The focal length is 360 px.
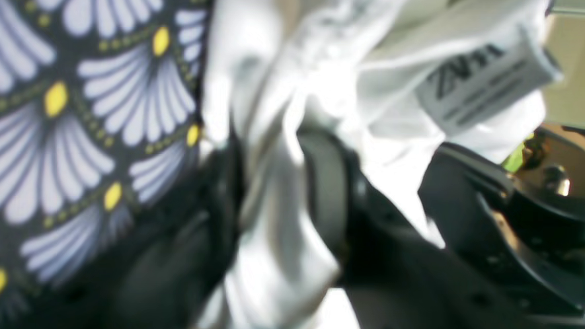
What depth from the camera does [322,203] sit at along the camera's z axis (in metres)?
0.090

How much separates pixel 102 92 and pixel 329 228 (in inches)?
2.33

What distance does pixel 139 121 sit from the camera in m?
0.079

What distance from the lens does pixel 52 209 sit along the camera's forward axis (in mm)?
68

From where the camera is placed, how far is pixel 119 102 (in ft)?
0.241

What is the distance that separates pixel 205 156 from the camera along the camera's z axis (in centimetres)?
9.1

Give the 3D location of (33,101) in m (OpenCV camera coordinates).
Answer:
(-0.045, -0.011, 0.061)

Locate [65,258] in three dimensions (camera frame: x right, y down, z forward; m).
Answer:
(-0.048, 0.020, 0.073)

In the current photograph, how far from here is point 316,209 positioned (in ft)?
0.293

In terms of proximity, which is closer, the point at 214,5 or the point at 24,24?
the point at 24,24

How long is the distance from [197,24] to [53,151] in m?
0.042

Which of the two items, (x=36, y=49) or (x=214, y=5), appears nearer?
(x=36, y=49)

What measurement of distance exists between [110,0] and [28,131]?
0.092 ft

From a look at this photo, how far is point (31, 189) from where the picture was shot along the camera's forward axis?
0.211 ft

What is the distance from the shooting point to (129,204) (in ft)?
0.269

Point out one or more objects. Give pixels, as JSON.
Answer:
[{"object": "T-shirt", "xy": [309, 41]}, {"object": "grey neck label", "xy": [480, 84]}]

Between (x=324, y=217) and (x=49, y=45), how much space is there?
67 mm
